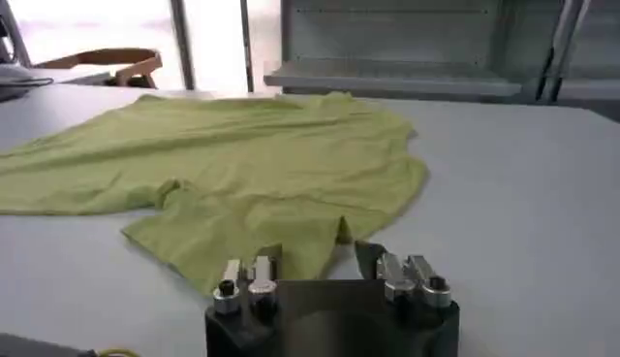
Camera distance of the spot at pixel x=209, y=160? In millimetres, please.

roughly 380 millimetres

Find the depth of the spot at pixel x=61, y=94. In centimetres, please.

roughly 70 centimetres

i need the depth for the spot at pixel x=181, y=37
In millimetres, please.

roughly 1830 millimetres

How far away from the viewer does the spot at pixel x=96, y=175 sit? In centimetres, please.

roughly 35 centimetres

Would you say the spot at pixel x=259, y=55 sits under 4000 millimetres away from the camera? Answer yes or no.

yes

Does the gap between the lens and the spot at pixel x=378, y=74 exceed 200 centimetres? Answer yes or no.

no

